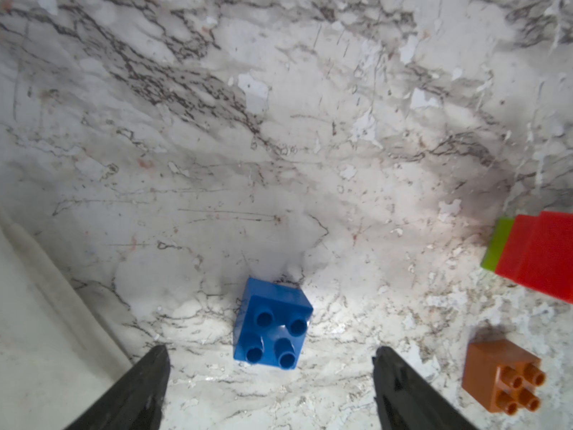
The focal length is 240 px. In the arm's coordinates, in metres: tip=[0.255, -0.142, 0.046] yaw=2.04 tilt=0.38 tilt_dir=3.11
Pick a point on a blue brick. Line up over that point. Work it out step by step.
Blue brick: pixel (270, 332)
Where the gripper would land: (263, 333)
Offset right in the picture ≈ 0.004 m
Offset up in the picture ≈ -0.001 m
Picture right, in the arm's axes = (cos(yaw), sin(yaw)) = (cos(2.04), sin(2.04)) = (-0.452, 0.892)
Picture up, in the arm's axes = (-sin(yaw), cos(yaw)) = (-0.892, -0.452)
Move = offset right · picture right + offset up · picture up = 0.004 · (-0.452, 0.892) + (-0.001) · (-0.892, -0.452) = (-0.001, 0.004) m
Target = tip + move = (0.255, -0.142) + (-0.001, 0.004) = (0.254, -0.138) m
Distance to move = √((-0.001)² + 0.004²) = 0.004 m
Already lined up (within 0.02 m)? 0.004 < 0.02, so yes
